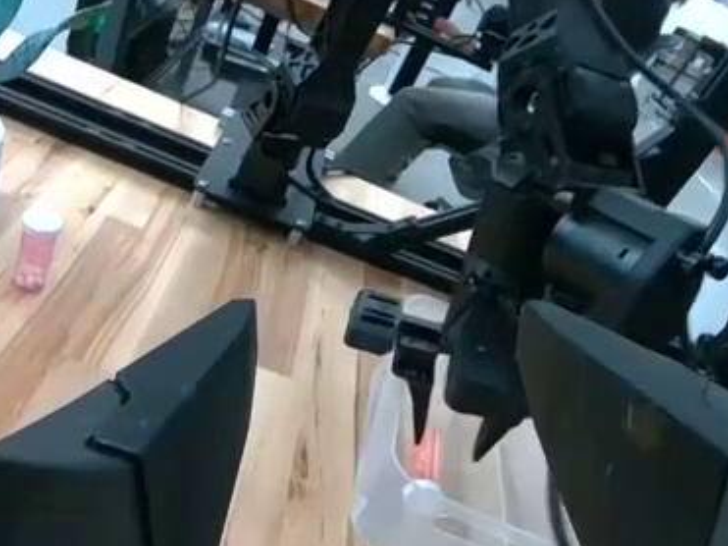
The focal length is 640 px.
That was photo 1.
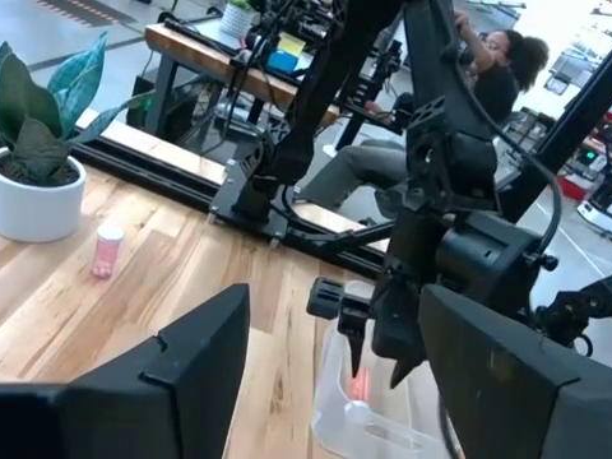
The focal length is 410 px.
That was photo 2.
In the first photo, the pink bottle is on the left.
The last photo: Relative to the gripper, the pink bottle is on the left.
